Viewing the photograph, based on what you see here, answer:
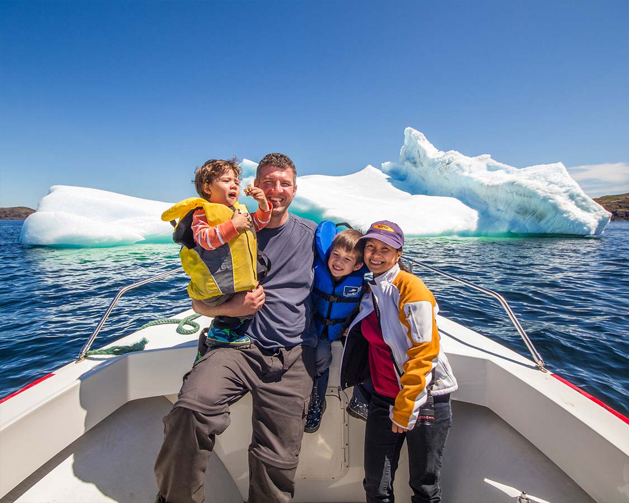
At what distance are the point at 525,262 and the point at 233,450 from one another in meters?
11.7

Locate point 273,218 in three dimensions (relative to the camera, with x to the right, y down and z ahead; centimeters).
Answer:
(-21, -17, 167)

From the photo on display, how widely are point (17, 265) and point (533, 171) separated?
85.7 ft

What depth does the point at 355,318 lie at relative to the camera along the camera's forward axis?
1565 mm

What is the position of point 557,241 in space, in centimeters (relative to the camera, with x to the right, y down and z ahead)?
(1314, -53, 1769)

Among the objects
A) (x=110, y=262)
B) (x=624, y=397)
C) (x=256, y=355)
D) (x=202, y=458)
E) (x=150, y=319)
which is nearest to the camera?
(x=202, y=458)

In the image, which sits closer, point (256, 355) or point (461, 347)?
point (256, 355)

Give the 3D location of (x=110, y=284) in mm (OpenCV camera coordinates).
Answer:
(-5072, 815, 8141)

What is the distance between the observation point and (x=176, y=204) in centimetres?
151

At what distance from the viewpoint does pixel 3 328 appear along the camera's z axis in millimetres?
5152

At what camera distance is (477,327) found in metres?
4.68

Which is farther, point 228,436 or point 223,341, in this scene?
point 228,436

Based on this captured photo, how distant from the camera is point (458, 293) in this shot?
6.64 metres

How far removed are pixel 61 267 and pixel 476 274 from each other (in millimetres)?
12691

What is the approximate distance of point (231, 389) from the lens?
129 cm

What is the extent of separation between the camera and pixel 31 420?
1.27 meters

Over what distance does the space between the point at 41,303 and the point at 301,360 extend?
24.1ft

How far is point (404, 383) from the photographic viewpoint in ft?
4.06

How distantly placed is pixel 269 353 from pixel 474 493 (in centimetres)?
112

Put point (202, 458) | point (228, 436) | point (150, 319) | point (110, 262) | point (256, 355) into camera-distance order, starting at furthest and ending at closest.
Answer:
point (110, 262) → point (150, 319) → point (228, 436) → point (256, 355) → point (202, 458)

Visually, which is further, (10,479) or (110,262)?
(110,262)

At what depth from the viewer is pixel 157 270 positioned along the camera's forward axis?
33.1ft

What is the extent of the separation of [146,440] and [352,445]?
1074 millimetres
